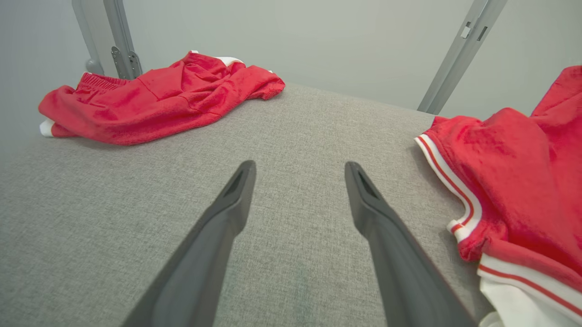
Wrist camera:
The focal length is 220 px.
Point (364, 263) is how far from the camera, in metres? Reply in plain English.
From the lens, point (364, 263) is about 0.162 metres away.
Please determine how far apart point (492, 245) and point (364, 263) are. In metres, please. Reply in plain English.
A string stretched from point (492, 245) to point (364, 263) would measure 0.087 metres.
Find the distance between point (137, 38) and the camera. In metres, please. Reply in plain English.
The depth of point (137, 38) is 0.711 metres.
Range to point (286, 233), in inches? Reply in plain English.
From where the picture was taken, point (286, 233) is about 6.8 inches away.
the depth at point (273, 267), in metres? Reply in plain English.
Point (273, 267) has a depth from the camera of 0.153 metres.
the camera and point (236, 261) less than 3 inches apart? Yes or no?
No
